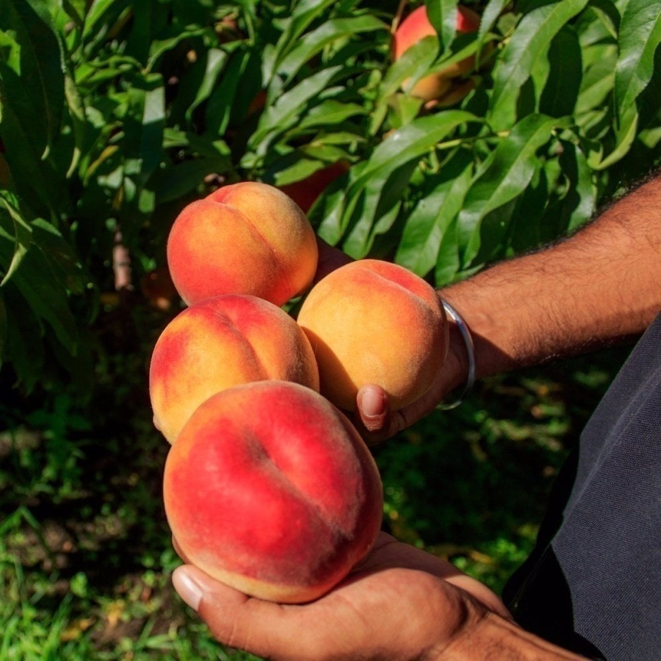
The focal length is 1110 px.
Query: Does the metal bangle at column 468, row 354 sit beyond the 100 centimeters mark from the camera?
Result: no
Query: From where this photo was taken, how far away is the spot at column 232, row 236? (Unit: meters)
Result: ~0.52 meters
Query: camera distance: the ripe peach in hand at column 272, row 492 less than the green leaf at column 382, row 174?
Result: yes
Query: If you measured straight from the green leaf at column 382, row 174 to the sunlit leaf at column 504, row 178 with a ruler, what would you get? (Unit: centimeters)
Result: ~7 centimeters
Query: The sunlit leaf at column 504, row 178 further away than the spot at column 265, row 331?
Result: yes
